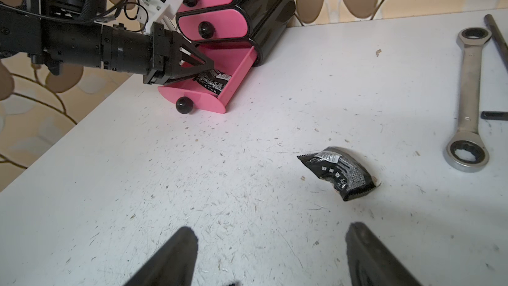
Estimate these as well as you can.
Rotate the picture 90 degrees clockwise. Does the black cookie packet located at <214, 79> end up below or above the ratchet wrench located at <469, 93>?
above

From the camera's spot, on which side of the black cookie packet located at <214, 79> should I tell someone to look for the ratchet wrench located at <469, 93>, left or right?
right

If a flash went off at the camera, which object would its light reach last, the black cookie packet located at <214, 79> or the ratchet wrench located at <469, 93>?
the black cookie packet

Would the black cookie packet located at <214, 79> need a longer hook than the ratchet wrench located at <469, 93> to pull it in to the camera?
yes

